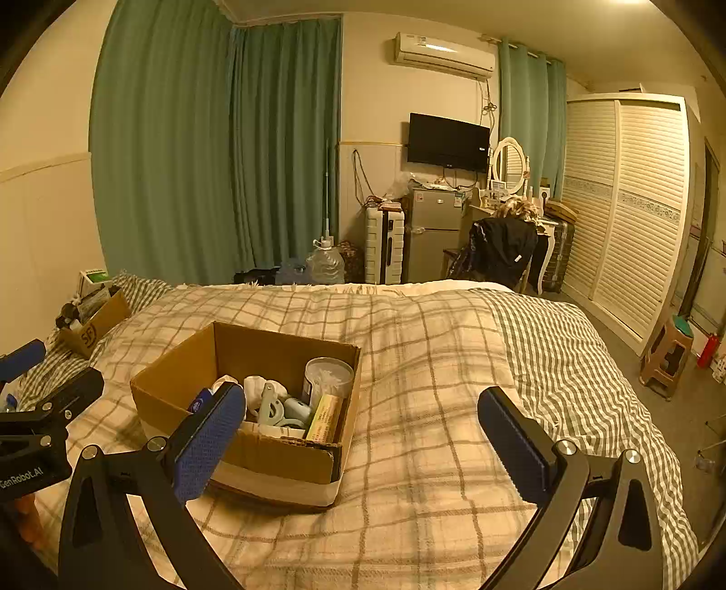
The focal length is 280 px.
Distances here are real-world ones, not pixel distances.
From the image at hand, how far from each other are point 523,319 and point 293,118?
229.0cm

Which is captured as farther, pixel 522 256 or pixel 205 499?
pixel 522 256

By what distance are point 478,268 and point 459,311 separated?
1075mm

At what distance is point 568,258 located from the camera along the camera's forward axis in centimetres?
212.2

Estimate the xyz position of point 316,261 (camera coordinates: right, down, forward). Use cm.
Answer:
(-30.4, -28.1, 180.4)

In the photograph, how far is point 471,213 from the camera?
211.4cm

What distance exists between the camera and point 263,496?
0.680ft

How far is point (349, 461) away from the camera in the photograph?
0.918 feet

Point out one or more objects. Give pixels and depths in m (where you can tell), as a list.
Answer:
- yellow packet [324,417]: 0.265 m
- wardrobe [630,199]

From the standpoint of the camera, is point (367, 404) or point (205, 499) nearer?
point (205, 499)

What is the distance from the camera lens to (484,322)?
0.437 m

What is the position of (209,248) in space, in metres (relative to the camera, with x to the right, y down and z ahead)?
(-1.096, -0.397, 1.760)

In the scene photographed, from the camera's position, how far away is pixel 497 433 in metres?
0.086

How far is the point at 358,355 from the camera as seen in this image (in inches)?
13.50

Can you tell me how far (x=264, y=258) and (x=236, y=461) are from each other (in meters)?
2.448

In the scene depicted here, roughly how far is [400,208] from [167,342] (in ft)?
5.875

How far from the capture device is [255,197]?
218.6cm

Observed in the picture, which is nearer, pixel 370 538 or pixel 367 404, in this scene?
pixel 370 538
